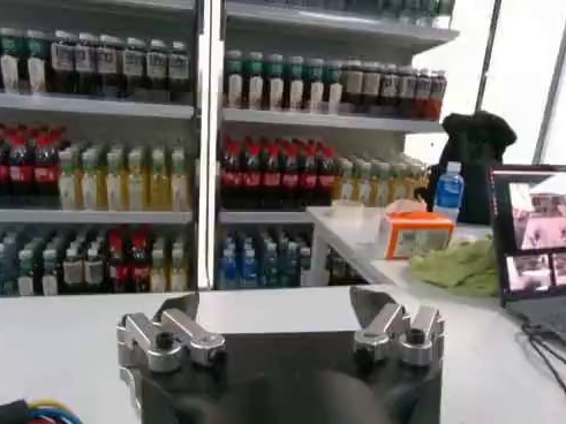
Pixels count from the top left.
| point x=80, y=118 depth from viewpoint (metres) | 1.5 |
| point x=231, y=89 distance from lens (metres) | 1.3 |
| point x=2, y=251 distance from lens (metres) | 1.2 |
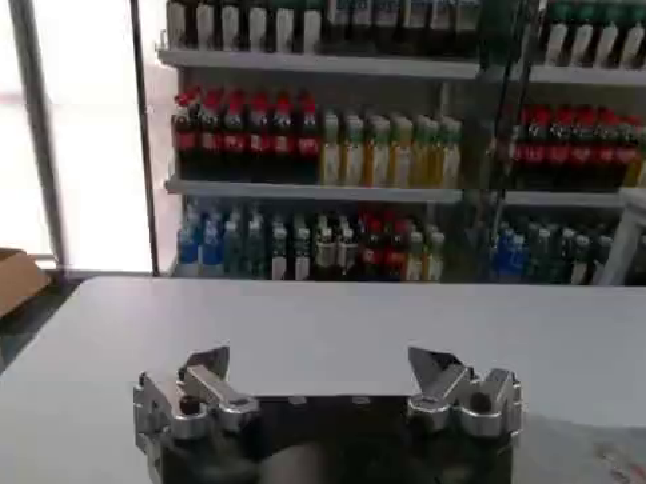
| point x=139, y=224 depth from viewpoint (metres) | 2.0 |
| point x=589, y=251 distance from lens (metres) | 1.5 |
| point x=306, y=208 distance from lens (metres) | 1.6 |
